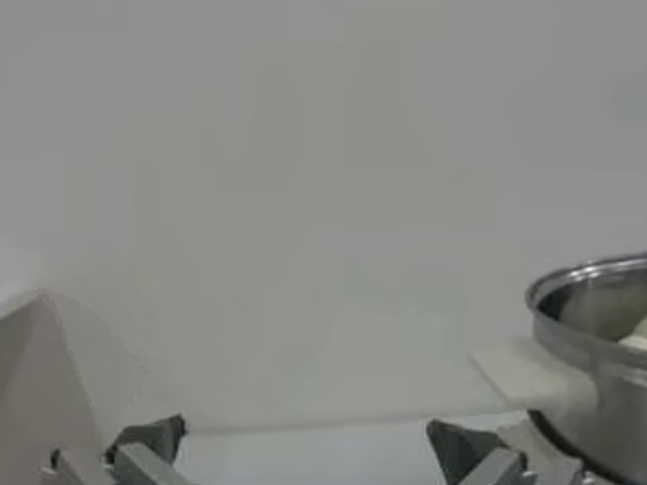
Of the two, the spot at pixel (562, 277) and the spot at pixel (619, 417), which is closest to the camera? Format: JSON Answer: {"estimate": "spot at pixel (619, 417)"}
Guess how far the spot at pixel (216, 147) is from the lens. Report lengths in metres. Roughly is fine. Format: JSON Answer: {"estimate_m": 0.70}
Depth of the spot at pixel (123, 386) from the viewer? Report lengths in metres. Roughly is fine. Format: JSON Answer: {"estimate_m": 0.73}
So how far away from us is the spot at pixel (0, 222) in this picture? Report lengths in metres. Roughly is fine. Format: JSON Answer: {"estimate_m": 0.70}
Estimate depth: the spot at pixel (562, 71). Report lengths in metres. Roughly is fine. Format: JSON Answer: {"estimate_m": 0.69}
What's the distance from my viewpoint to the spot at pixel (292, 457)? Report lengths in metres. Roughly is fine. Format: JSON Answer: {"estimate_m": 0.66}
